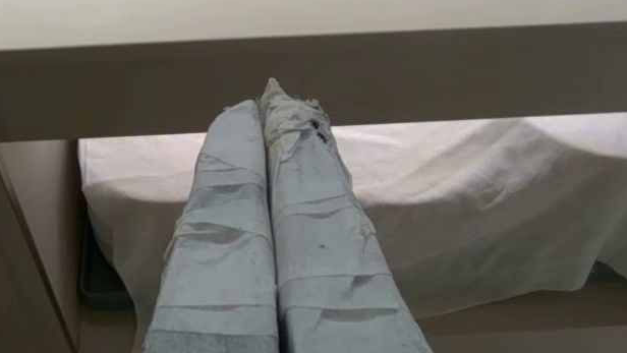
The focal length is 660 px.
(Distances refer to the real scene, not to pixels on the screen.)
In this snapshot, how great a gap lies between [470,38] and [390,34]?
0.058m

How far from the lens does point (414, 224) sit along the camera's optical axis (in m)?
0.784

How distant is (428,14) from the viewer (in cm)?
47.6

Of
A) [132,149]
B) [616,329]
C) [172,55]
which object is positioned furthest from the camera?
[616,329]

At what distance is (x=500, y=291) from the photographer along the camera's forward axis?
0.885m

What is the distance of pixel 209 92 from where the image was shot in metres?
0.469

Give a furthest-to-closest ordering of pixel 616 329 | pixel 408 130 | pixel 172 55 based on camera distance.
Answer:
pixel 616 329, pixel 408 130, pixel 172 55

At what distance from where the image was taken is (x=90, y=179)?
0.712m

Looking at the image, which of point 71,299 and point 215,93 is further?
point 71,299

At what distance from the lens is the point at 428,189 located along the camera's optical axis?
2.523 ft

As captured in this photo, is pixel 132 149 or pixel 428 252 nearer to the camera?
pixel 132 149

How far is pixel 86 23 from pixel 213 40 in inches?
3.66

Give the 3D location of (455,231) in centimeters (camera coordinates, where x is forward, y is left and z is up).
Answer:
(80.4, -16.2, -6.4)

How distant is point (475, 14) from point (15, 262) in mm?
461

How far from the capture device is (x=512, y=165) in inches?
30.64

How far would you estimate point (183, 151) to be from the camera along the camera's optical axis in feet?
2.428

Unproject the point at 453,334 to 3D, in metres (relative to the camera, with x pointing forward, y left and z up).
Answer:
(0.887, -0.176, -0.203)

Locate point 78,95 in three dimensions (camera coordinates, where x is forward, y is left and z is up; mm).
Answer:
(458, 171, 59)

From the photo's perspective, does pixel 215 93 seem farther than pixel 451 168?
No

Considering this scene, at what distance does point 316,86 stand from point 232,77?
0.061 meters

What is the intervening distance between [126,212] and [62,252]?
8.4 centimetres

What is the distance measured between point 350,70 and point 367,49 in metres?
0.020

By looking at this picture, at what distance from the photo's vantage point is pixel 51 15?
1.466ft
